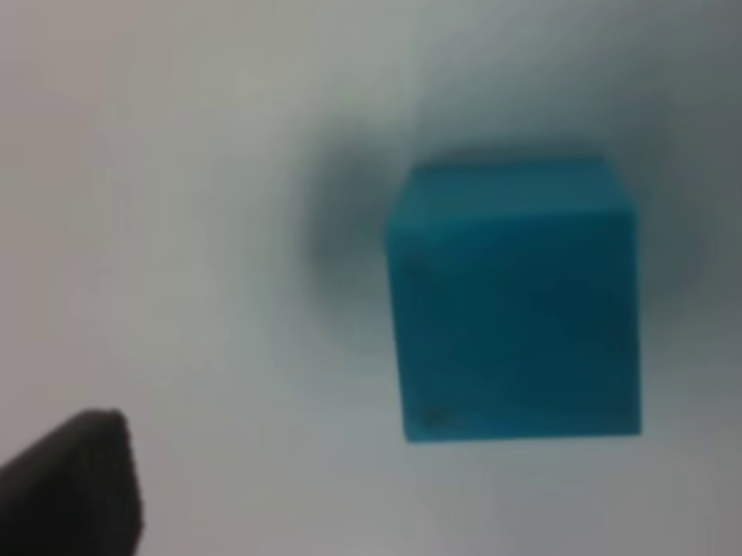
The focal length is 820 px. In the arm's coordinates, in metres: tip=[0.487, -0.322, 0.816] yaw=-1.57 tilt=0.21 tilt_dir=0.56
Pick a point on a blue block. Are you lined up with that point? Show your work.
Blue block: pixel (513, 256)
Spot straight below the gripper: (455, 404)
Offset right in the picture ≈ 0.008 m
Offset up in the picture ≈ 0.024 m
Picture right, in the arm's axes = (cos(yaw), sin(yaw)) = (cos(-1.57), sin(-1.57)) = (0.001, -1.000)
Picture up, in the arm's axes = (-sin(yaw), cos(yaw)) = (1.000, 0.001)
Move = offset right × picture right + offset up × picture up = 0.008 × (0.001, -1.000) + 0.024 × (1.000, 0.001) = (0.024, -0.008) m
Target = tip + move = (0.487, -0.322) + (0.024, -0.008) = (0.511, -0.330) m
Distance to move = √(0.024² + (-0.008)²) = 0.025 m
Lined up (within 0.02 m)? 0.025 ≥ 0.02, so no
